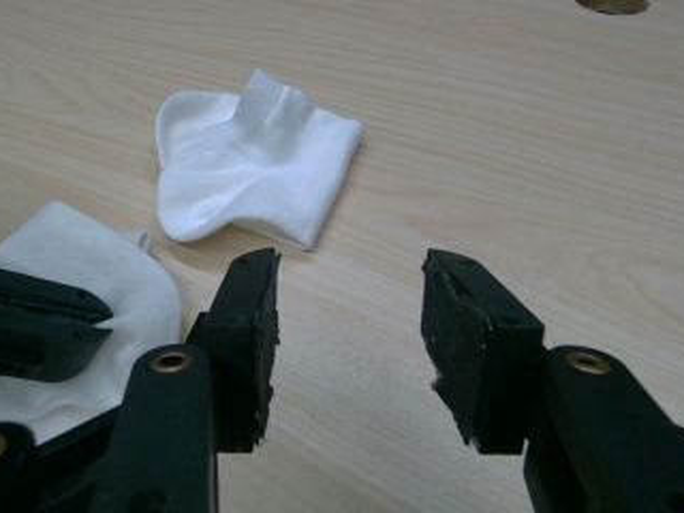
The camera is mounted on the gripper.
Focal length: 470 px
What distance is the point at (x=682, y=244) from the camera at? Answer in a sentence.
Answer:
The point at (x=682, y=244) sits about 203 mm away.
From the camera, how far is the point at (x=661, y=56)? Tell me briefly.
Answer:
Somewhere near 299 mm.
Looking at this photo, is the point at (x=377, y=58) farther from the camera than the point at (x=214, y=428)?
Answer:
Yes
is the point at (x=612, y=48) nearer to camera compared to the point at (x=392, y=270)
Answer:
No
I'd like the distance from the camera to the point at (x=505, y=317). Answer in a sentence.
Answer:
It's roughly 73 mm from the lens.
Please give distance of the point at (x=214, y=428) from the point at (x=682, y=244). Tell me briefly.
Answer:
About 215 mm apart.
